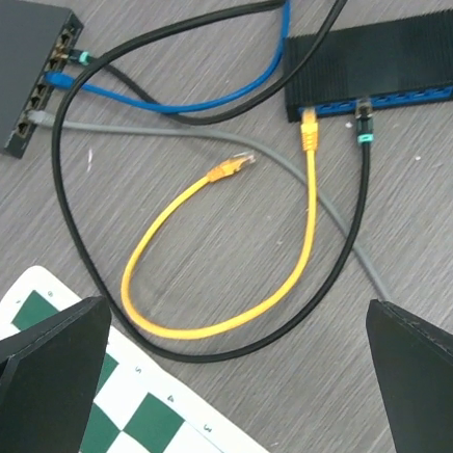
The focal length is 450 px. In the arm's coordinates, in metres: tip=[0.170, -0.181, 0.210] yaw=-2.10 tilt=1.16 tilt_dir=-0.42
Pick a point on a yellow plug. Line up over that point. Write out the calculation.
Yellow plug: at (240, 160)
Going straight down, the gripper lands at: (305, 344)
Error right in the picture ≈ -0.046 m
Error up in the picture ≈ 0.152 m
Picture right, in the arm's axes = (cos(yaw), sin(yaw)) = (cos(-2.10), sin(-2.10)) = (-0.505, -0.863)
Picture up, in the arm's axes = (-sin(yaw), cos(yaw)) = (0.863, -0.505)
Move = error right * picture right + error up * picture up = -0.046 * (-0.505, -0.863) + 0.152 * (0.863, -0.505) = (0.154, -0.037) m
Target = tip + move = (0.170, -0.181) + (0.154, -0.037) = (0.324, -0.218) m
Length of the move = sqrt(0.154^2 + (-0.037)^2) = 0.158 m
Lined up before moving (within 0.02 m)? 0.158 >= 0.02, so no
